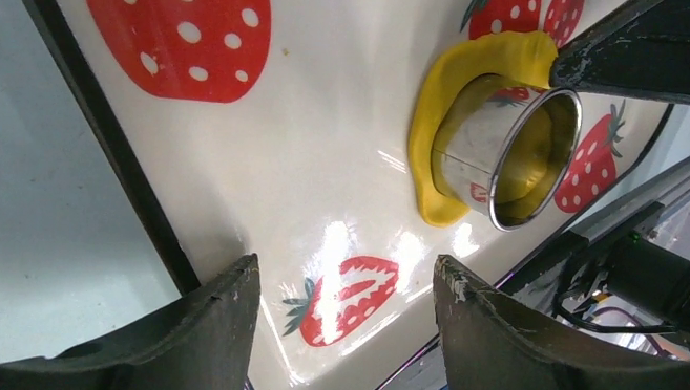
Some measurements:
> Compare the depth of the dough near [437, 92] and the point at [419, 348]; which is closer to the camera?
dough near [437, 92]
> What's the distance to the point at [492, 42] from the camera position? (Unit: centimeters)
18.2
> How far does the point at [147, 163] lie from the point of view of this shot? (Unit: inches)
4.6
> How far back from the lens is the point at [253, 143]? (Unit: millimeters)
136
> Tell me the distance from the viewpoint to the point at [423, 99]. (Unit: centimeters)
17.3
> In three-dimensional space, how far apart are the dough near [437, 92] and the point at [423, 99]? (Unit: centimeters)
0.7
